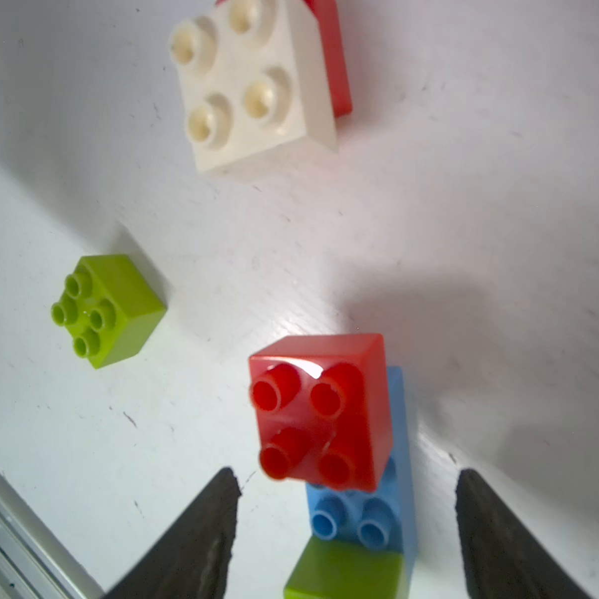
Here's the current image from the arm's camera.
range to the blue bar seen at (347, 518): 4 in
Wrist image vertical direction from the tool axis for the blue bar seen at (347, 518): Down
